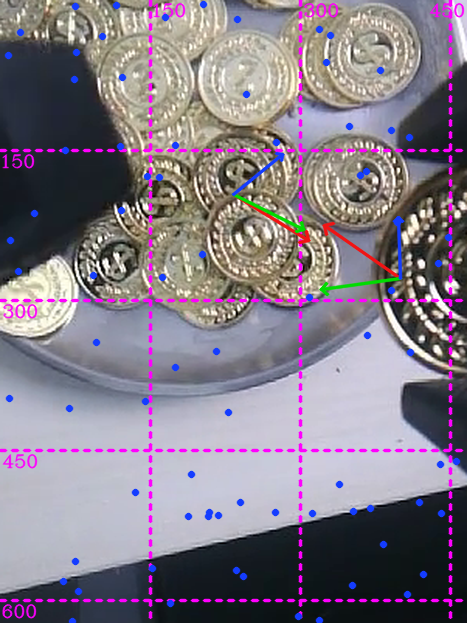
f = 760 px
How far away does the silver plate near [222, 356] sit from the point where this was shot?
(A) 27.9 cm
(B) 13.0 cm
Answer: A
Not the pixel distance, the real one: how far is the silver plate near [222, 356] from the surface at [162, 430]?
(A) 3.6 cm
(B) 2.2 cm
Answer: A
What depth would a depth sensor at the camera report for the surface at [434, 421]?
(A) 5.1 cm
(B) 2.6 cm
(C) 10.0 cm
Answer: C
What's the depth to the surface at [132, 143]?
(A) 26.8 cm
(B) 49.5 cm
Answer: A
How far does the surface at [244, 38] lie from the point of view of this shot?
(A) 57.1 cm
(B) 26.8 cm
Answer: B
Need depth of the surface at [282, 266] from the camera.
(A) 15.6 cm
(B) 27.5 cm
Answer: B
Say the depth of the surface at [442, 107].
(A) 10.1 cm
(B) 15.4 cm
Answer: A
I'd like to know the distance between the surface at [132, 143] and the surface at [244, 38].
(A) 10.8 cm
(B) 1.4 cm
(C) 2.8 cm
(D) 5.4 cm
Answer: D
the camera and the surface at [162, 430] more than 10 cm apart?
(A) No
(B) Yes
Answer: B
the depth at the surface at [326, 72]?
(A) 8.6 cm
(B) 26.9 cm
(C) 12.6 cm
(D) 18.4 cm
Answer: B
